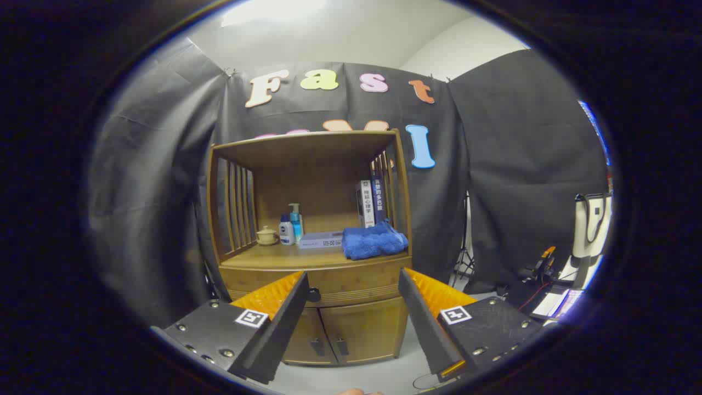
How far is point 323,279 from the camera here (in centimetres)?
43.0

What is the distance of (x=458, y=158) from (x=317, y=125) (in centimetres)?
95.0

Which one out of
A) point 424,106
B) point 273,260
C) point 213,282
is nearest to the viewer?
point 273,260

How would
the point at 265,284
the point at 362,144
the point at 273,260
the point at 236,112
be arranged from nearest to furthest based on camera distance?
the point at 265,284, the point at 273,260, the point at 362,144, the point at 236,112

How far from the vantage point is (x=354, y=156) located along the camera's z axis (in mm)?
738

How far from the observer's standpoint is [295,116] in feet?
3.06

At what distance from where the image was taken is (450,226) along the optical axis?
1064 millimetres

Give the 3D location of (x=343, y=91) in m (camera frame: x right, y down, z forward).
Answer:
(-0.081, -0.879, 0.991)

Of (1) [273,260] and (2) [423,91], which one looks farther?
(2) [423,91]

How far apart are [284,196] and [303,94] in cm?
81.1

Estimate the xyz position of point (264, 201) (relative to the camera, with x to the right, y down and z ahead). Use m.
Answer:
(-0.428, -0.021, 0.779)

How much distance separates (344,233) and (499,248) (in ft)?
3.63

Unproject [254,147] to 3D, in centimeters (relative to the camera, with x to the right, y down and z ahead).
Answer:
(-32.6, -21.2, 49.0)

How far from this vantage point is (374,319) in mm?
454

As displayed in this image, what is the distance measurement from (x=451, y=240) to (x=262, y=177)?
1.23 m

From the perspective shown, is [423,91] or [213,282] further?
[423,91]

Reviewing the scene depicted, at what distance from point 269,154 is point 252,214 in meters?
0.34

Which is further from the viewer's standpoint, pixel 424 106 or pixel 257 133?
pixel 424 106

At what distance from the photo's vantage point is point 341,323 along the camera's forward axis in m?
0.44

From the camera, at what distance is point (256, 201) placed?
772 millimetres

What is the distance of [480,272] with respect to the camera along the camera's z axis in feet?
3.29

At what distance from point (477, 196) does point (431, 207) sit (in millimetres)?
382

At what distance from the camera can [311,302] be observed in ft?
1.38
